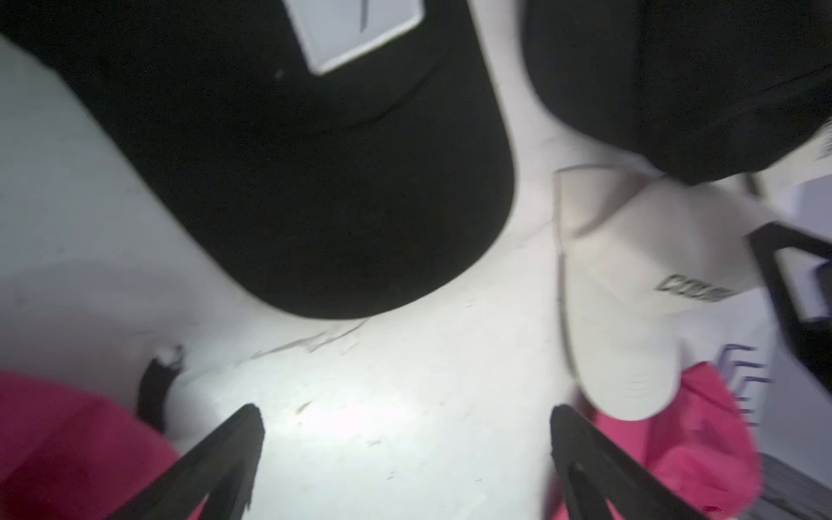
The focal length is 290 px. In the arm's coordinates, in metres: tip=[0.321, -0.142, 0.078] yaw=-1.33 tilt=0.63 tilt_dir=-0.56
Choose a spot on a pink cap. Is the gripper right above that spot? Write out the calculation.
Pink cap: pixel (702, 432)
Where the gripper would land: (354, 355)
Error right in the image ≈ 0.315 m
Error up in the image ≈ -0.110 m
Image right, in the arm's axes = (cos(yaw), sin(yaw)) = (cos(-1.33), sin(-1.33)) = (0.238, -0.971)
Image up, in the arm's axes = (-sin(yaw), cos(yaw)) = (0.971, 0.238)
Move = error right × image right + error up × image up = 0.315 × (0.238, -0.971) + (-0.110) × (0.971, 0.238) = (-0.032, -0.332) m
Goal = tip + move = (0.321, -0.142) + (-0.032, -0.332) = (0.289, -0.474) m
Distance to move = √((-0.032)² + (-0.332)²) = 0.334 m
Lined up (within 0.02 m)? 0.334 ≥ 0.02, so no
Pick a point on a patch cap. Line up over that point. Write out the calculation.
Patch cap: pixel (337, 203)
Where the gripper would land: (354, 355)
Error right in the image ≈ -0.013 m
Error up in the image ≈ 0.070 m
Image right, in the arm's axes = (cos(yaw), sin(yaw)) = (cos(-1.33), sin(-1.33)) = (0.238, -0.971)
Image up, in the arm's axes = (-sin(yaw), cos(yaw)) = (0.971, 0.238)
Move = error right × image right + error up × image up = -0.013 × (0.238, -0.971) + 0.070 × (0.971, 0.238) = (0.065, 0.029) m
Goal = tip + move = (0.321, -0.142) + (0.065, 0.029) = (0.386, -0.113) m
Distance to move = √(0.065² + 0.029²) = 0.071 m
Already lined up (within 0.02 m)? 0.071 ≥ 0.02, so no
